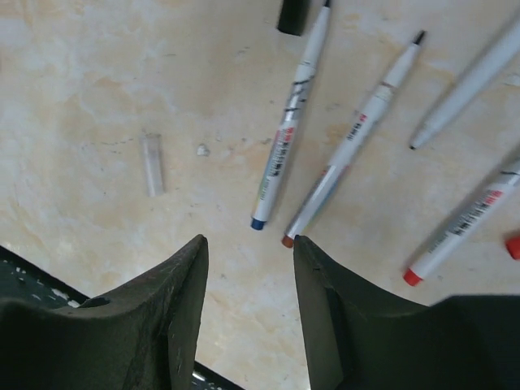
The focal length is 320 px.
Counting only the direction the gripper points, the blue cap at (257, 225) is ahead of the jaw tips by 34 mm.
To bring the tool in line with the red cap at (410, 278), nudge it right.
